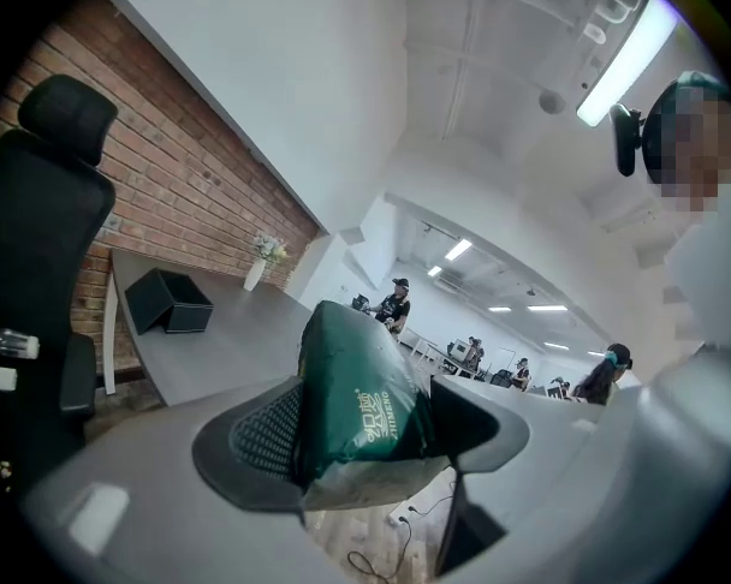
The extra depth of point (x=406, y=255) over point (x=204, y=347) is 16 feet.
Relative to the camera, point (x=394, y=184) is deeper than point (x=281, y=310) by 2 feet.
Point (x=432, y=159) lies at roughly 5 feet from the camera.
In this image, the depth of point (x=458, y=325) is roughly 17 feet.
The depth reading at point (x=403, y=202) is 6 feet.
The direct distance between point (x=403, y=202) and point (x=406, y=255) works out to 12 feet.
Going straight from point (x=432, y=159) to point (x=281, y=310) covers 7 feet.
